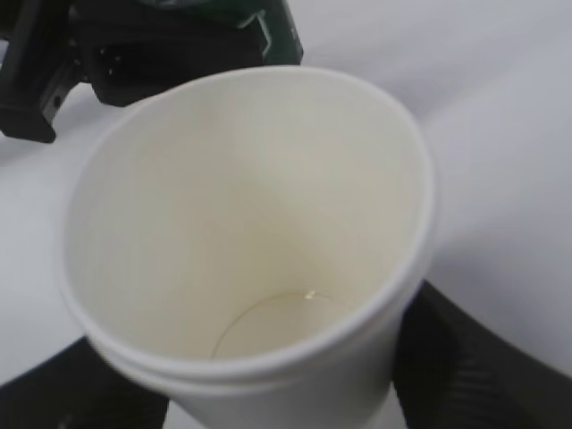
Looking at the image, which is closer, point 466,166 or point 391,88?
point 466,166

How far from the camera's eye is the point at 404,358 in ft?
0.333

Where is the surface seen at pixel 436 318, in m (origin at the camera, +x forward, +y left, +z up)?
(0.086, -0.029, -0.024)

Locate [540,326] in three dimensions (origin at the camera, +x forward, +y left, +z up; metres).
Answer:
(0.161, -0.092, -0.047)

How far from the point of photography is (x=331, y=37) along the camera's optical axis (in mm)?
365

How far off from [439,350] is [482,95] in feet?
0.693

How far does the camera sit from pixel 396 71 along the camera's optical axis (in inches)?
11.84

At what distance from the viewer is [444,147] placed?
0.238 metres

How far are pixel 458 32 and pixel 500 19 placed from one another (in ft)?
0.095

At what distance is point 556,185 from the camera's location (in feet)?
0.656

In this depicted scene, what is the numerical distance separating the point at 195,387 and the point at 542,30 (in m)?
0.311

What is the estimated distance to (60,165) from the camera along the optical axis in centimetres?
35.7

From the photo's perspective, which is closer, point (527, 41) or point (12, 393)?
point (12, 393)

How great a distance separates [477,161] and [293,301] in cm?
12.6

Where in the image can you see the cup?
(250, 231)

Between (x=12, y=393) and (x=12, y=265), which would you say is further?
(x=12, y=265)

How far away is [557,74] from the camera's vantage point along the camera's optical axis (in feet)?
0.822

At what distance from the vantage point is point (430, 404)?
90 millimetres
